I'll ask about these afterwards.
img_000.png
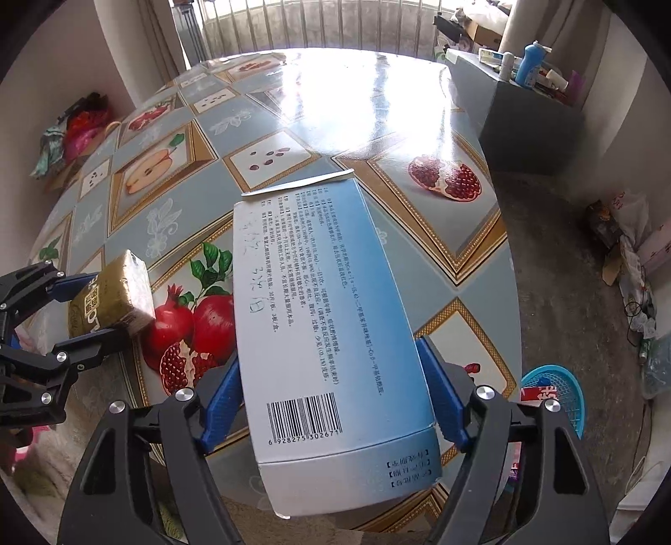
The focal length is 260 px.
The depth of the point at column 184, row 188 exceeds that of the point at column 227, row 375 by 0.101m.
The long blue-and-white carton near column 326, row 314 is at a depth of 0.100m.
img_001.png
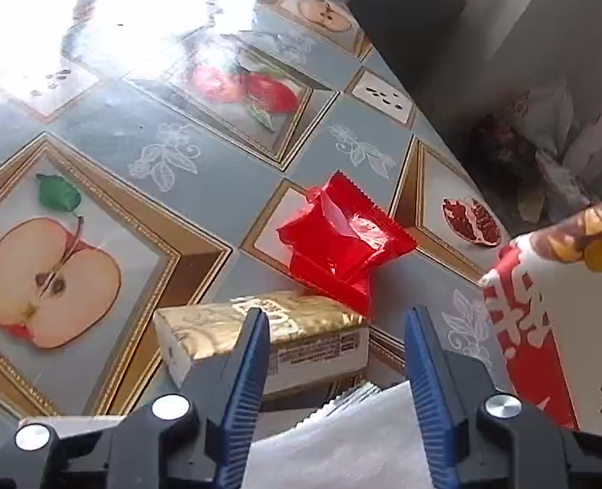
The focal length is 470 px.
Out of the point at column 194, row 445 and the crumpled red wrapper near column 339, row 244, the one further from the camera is the crumpled red wrapper near column 339, row 244.
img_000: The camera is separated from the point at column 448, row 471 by 0.090m.
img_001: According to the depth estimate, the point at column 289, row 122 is 0.337m from the camera.
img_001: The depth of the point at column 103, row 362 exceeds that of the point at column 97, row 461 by 0.111m.
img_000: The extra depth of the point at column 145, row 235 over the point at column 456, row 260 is 0.023m.
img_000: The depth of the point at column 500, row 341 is 0.121m.
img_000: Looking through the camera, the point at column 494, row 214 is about 0.164m away.
